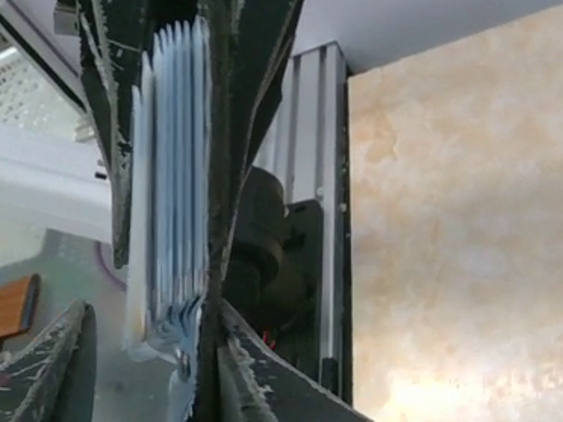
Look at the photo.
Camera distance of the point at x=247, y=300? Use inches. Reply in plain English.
The distance between the lens and the point at x=247, y=300 is 19 inches.

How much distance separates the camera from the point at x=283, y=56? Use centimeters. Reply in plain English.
Relative to the camera, the point at x=283, y=56 sits at a depth of 20 centimeters.

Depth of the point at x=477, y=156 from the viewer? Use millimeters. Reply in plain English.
From the viewpoint of this photo, the point at x=477, y=156 is 555 millimeters away.

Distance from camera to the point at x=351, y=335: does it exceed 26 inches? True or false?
False

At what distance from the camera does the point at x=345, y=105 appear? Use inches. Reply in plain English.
Measured from the camera, the point at x=345, y=105 is 26 inches away.

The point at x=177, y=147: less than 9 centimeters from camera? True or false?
False

